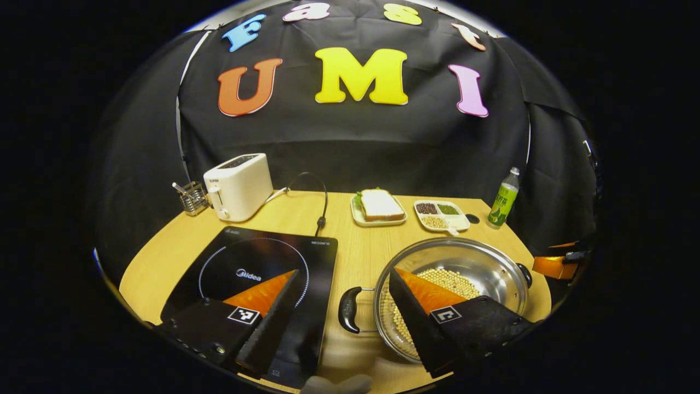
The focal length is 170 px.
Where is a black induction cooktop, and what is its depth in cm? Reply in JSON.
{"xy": [240, 263], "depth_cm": 22.9}
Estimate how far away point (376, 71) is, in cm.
44.1
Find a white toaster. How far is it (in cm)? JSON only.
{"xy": [239, 186], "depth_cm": 36.0}
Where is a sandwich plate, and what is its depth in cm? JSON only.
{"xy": [378, 207], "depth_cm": 42.1}
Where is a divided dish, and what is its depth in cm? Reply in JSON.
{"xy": [442, 214], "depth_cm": 41.9}
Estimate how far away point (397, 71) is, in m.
0.435
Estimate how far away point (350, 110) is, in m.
0.519
